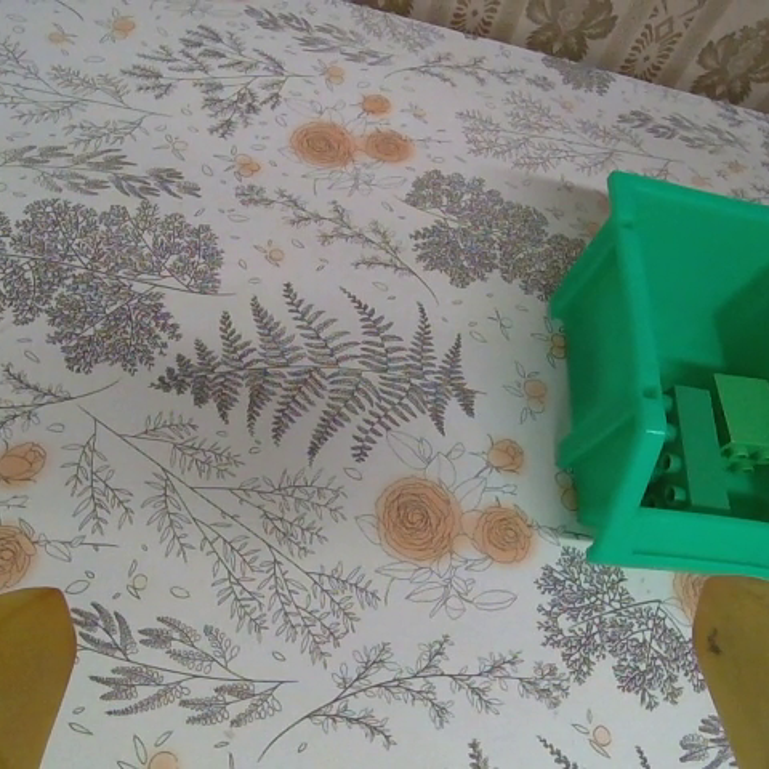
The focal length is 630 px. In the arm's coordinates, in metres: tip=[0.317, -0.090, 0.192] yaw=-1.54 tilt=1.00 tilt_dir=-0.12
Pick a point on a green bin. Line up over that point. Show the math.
Green bin: at (622, 417)
Where the gripper would land: (283, 696)
Gap right in the picture: about 0.126 m
Gap up in the picture: about 0.098 m
Picture right, in the arm's axes = (cos(yaw), sin(yaw)) = (cos(-1.54), sin(-1.54)) = (0.031, -1.000)
Picture up, in the arm's axes = (-sin(yaw), cos(yaw)) = (1.000, 0.031)
Move = gap right * picture right + gap up * picture up = 0.126 * (0.031, -1.000) + 0.098 * (1.000, 0.031) = (0.102, -0.123) m
Goal = tip + move = (0.317, -0.090) + (0.102, -0.123) = (0.419, -0.213) m
Length of the move = sqrt(0.102^2 + (-0.123)^2) = 0.160 m
Lined up already (within 0.02 m)? 0.160 >= 0.02, so no
